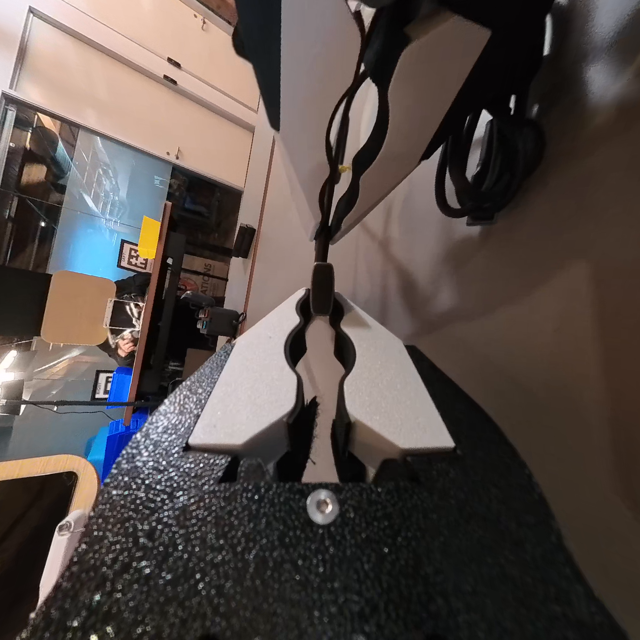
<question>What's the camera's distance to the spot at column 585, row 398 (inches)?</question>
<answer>About 3.6 in from the camera.</answer>
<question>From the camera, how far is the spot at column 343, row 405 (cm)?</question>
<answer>That's 7.3 cm.</answer>
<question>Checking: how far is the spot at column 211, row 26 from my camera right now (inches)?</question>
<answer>Close to 146.1 in.</answer>
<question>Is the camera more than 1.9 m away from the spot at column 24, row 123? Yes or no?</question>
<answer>Yes.</answer>
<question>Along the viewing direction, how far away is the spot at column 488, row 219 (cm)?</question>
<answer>12.4 cm from the camera.</answer>
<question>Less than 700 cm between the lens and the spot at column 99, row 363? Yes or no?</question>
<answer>Yes.</answer>
